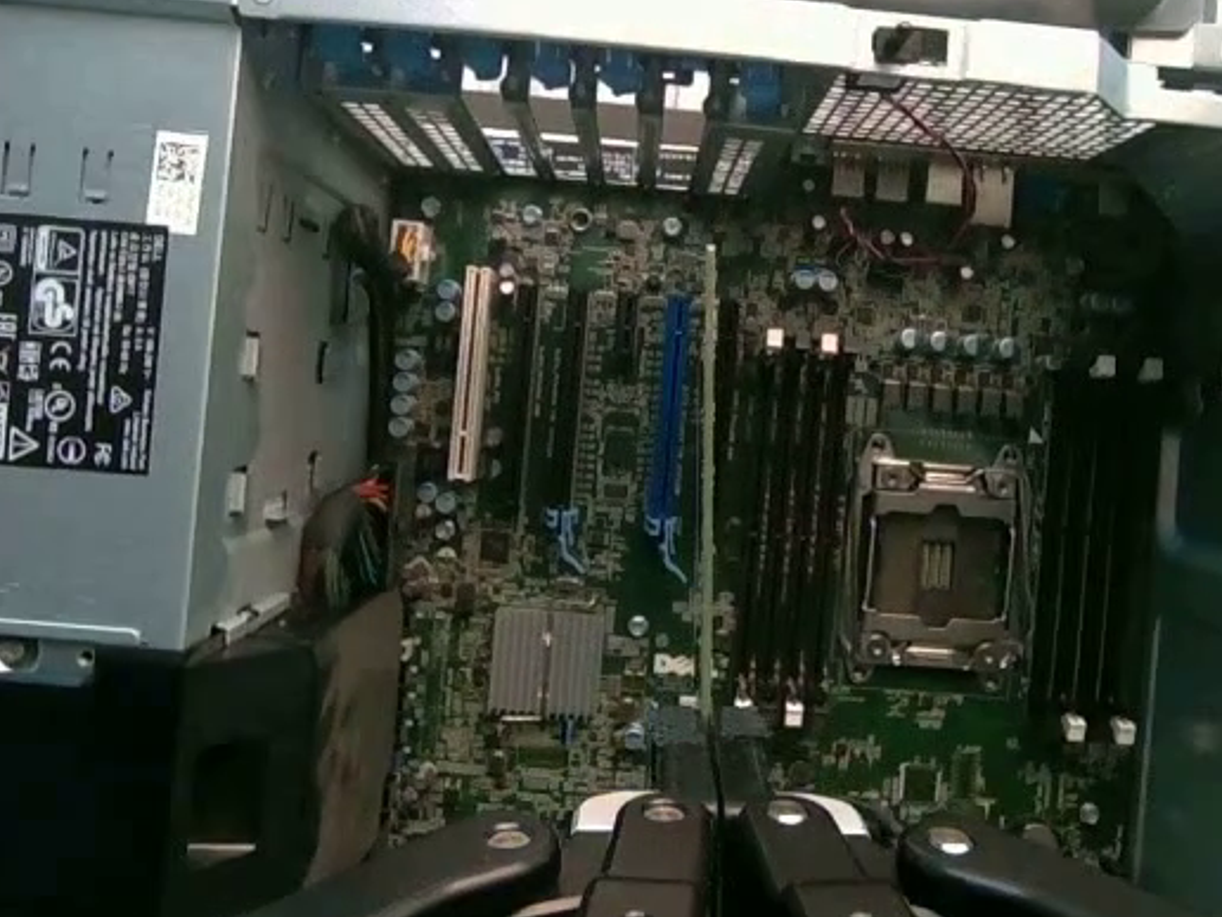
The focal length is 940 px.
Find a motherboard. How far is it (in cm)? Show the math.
Pixel: (792, 465)
Endpoints: (394, 491), (1149, 518)
Size in pixels = √((1149 - 394)² + (518 - 491)²) = 755 px
True size ≈ 31.2 cm
Depth = focal length × true size / size in pixels = 940 × 31.2 / 755 = 38.8 cm
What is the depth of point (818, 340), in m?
0.378
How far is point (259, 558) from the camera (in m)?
0.281
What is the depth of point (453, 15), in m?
0.236
